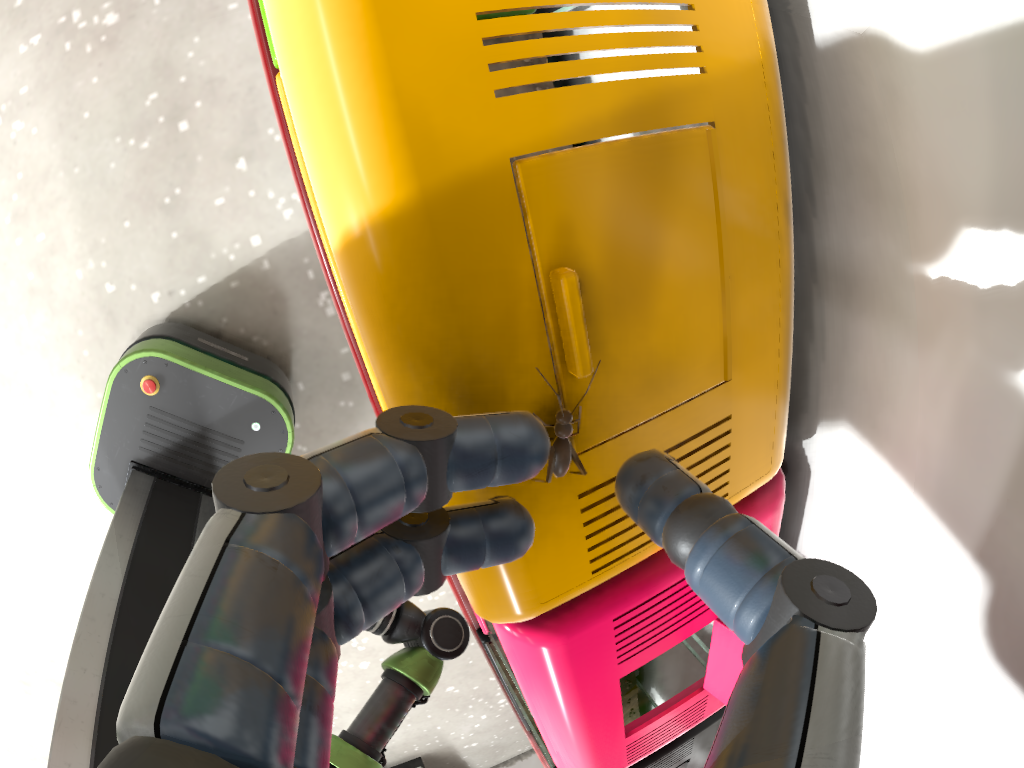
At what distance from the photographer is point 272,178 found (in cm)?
112.2

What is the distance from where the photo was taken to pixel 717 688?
0.837ft

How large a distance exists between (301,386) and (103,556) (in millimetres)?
737

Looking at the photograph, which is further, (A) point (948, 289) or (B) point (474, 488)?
(A) point (948, 289)

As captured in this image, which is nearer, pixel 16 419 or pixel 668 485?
pixel 668 485

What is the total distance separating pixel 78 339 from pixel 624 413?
58.38 inches

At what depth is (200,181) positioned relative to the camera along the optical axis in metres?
1.05

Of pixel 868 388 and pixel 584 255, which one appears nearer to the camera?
pixel 584 255

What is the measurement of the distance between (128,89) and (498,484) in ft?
4.64

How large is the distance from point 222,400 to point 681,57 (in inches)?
45.54

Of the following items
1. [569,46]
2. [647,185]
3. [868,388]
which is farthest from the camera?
[868,388]

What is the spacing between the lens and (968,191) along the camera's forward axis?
0.344ft

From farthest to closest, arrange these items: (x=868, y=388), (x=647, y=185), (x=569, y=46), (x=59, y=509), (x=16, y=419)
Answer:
(x=59, y=509) > (x=16, y=419) > (x=868, y=388) > (x=647, y=185) > (x=569, y=46)

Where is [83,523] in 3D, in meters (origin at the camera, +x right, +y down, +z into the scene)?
(-1.338, 0.436, 1.187)

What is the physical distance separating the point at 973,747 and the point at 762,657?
23.9cm

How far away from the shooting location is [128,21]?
0.80 metres

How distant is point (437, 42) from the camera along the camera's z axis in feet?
0.30

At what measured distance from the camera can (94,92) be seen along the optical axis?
832 mm

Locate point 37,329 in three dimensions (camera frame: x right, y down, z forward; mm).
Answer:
(-1267, -146, 967)

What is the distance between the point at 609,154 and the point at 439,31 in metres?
0.05

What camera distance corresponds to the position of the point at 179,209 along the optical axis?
104.9 centimetres

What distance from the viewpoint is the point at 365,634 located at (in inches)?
70.11

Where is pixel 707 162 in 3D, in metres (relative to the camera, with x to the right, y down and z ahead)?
(0.054, -0.061, 0.128)
